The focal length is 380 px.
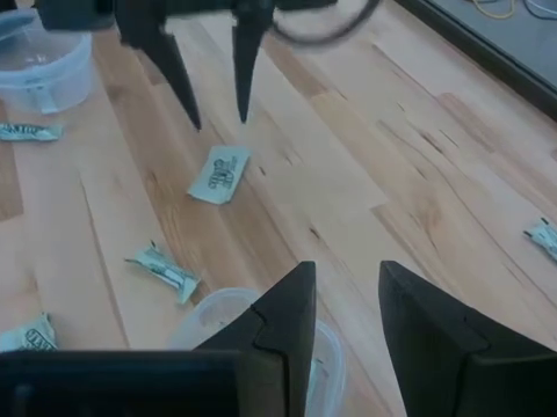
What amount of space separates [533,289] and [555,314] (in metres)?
0.022

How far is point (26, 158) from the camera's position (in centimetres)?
34.2

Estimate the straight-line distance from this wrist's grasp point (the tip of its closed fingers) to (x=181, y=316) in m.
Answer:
0.180

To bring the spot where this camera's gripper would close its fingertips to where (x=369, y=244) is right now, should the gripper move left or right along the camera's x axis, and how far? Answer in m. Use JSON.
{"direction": "right", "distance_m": 0.051}

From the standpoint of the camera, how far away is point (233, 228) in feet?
0.980

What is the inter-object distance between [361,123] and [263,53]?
15.4 cm

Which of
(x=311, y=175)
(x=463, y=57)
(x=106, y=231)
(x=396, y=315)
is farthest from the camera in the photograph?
(x=463, y=57)

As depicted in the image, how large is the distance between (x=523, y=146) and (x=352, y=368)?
28.4cm

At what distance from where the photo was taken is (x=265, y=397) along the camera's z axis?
45 mm

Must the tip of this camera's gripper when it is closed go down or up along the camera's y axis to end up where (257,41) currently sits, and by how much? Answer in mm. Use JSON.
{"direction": "up", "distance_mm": 136}

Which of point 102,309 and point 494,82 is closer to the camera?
point 102,309

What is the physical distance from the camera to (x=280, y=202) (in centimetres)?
31.4

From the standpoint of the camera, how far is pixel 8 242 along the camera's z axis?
291mm

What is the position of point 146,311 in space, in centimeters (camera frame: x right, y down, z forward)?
(-8.7, 6.8, 26.0)

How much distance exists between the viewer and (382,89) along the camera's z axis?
40.5 cm

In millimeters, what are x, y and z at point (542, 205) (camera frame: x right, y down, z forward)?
(233, -3, 311)

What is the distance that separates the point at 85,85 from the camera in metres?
0.371

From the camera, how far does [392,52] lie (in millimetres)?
449

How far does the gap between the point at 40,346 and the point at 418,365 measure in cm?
24.3

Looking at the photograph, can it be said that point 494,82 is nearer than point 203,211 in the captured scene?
No

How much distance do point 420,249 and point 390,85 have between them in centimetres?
21.0

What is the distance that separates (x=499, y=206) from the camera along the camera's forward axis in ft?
1.019

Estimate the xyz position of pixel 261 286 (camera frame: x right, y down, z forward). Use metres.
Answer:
(-0.011, 0.055, 0.270)

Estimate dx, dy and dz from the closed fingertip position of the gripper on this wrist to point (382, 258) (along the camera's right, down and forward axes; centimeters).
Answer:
(5.9, 1.9, 17.5)

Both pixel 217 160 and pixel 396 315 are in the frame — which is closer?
pixel 396 315

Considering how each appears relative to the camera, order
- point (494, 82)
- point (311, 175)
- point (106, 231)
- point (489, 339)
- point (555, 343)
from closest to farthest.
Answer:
point (489, 339) → point (555, 343) → point (106, 231) → point (311, 175) → point (494, 82)

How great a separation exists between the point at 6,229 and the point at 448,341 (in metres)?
0.330
